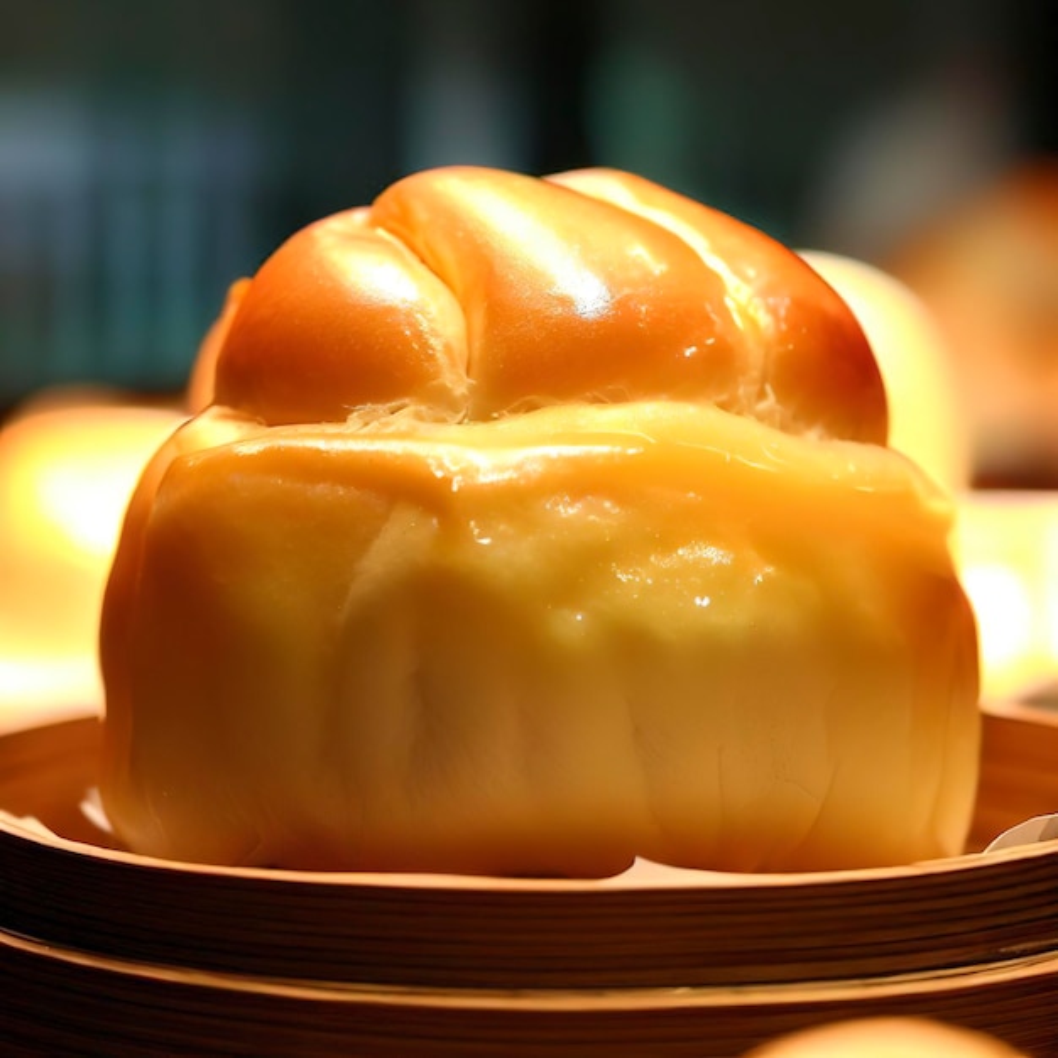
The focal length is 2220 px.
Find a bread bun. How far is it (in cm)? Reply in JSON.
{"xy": [541, 560], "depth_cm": 24.7}
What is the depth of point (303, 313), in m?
0.265
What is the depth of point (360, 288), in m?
0.264
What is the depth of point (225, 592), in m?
0.252
